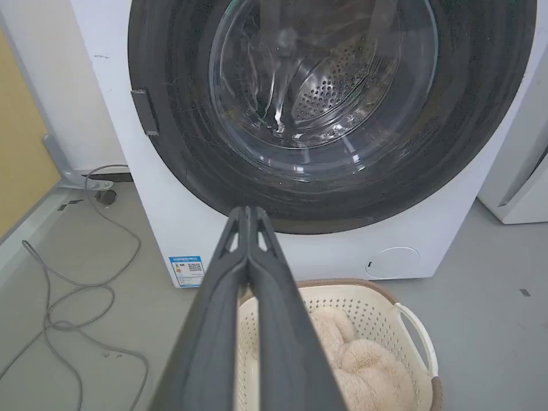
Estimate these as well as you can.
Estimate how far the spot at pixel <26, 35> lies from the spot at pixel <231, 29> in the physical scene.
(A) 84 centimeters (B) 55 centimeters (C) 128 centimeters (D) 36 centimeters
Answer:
A
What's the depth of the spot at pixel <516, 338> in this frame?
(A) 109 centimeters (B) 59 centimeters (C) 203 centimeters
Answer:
B
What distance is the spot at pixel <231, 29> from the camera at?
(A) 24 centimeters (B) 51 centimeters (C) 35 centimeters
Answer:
C
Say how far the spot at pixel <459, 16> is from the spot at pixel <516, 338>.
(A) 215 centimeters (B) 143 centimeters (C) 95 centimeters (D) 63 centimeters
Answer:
D
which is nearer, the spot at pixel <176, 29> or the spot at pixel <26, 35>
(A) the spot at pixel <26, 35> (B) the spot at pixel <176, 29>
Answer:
B
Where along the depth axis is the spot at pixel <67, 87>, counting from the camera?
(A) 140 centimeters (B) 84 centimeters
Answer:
B
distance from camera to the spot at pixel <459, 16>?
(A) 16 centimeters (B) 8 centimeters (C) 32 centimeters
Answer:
C
